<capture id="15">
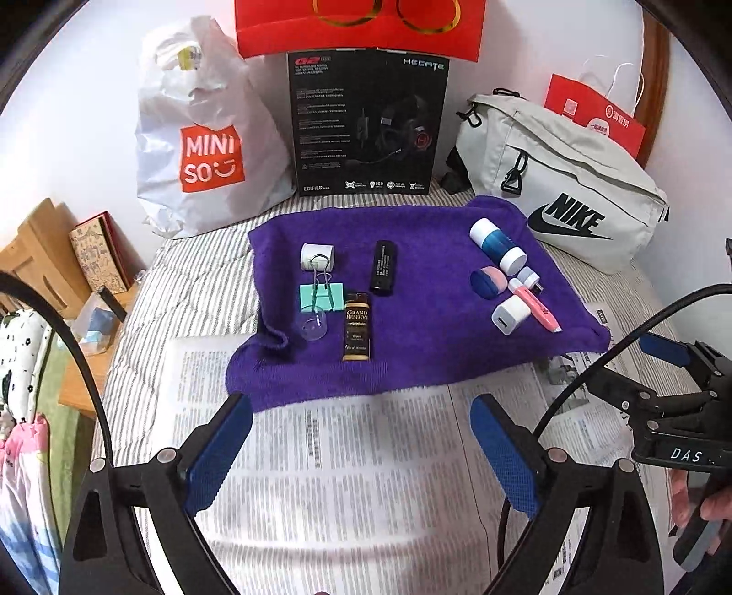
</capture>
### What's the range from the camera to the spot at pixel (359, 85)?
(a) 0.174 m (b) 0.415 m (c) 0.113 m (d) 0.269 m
(d) 0.269 m

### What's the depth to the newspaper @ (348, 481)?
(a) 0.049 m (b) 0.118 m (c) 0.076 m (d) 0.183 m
(d) 0.183 m

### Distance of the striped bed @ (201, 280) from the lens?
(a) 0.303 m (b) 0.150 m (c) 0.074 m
(a) 0.303 m

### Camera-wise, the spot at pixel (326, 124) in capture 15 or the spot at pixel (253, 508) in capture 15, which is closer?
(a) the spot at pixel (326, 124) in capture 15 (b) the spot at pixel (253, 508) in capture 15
(b) the spot at pixel (253, 508) in capture 15

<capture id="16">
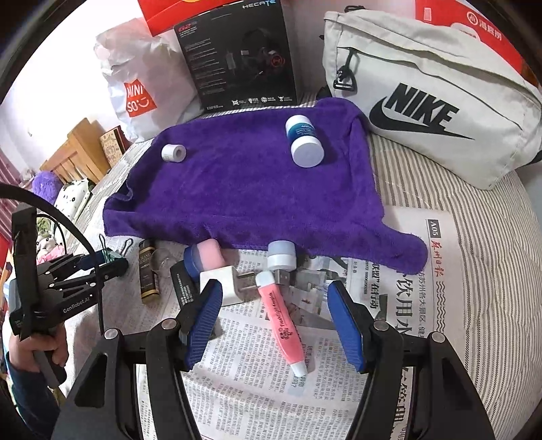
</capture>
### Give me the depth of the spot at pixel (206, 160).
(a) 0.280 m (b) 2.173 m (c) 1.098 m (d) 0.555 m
(a) 0.280 m

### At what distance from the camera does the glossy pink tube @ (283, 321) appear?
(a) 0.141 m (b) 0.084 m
(a) 0.141 m

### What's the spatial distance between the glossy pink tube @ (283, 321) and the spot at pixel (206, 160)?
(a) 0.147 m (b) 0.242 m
(b) 0.242 m

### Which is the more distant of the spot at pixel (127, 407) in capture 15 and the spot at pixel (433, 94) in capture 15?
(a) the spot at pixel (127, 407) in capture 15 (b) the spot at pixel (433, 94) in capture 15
(b) the spot at pixel (433, 94) in capture 15

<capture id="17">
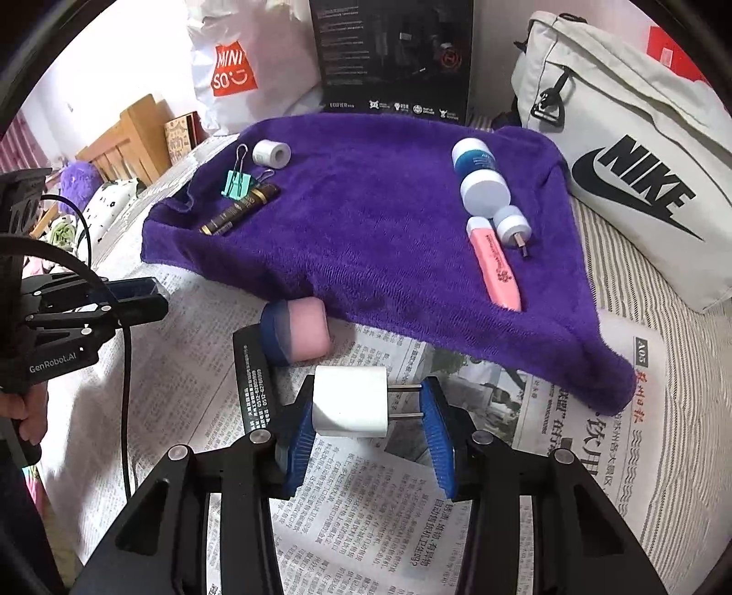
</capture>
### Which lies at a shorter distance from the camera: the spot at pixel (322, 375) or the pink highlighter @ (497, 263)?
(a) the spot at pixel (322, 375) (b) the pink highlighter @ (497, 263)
(a) the spot at pixel (322, 375)

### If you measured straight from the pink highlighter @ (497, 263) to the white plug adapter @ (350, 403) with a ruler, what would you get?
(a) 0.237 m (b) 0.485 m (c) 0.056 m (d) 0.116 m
(d) 0.116 m

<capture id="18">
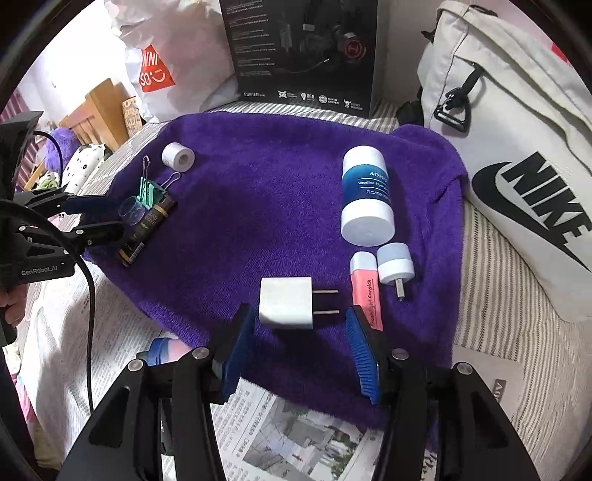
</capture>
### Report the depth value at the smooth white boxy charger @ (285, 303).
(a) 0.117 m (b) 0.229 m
(a) 0.117 m

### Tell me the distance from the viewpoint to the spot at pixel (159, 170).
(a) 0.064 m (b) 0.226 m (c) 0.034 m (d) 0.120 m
(b) 0.226 m

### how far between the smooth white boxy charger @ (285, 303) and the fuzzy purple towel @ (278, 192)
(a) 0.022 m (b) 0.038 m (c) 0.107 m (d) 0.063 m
(c) 0.107 m

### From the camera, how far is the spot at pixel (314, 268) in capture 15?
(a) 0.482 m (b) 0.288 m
(b) 0.288 m

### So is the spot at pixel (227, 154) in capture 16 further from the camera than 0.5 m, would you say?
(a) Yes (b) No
(b) No

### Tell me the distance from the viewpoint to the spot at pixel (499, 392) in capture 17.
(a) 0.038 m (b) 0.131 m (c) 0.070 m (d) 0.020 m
(b) 0.131 m

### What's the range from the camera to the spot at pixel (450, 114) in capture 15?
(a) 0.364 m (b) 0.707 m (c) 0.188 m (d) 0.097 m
(a) 0.364 m

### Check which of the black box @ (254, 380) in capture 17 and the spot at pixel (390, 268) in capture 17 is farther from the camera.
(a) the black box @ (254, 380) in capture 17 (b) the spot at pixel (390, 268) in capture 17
(b) the spot at pixel (390, 268) in capture 17

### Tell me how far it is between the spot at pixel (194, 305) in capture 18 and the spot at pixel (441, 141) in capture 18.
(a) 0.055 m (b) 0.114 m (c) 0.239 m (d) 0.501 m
(c) 0.239 m

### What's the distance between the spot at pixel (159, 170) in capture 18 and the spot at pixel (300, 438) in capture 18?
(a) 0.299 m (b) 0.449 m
(a) 0.299 m

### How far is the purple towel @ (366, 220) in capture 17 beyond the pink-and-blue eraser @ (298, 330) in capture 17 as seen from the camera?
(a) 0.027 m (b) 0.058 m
(b) 0.058 m

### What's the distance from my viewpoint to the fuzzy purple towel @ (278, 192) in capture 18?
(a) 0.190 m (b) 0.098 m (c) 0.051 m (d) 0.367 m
(a) 0.190 m

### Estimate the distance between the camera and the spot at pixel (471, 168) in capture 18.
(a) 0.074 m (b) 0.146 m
(b) 0.146 m

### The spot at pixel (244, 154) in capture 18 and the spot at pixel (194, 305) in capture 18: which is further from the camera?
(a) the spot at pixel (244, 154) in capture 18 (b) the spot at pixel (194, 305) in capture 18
(a) the spot at pixel (244, 154) in capture 18

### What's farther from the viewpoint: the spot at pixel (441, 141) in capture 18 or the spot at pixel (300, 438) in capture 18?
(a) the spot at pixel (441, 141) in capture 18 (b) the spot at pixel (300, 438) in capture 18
(a) the spot at pixel (441, 141) in capture 18

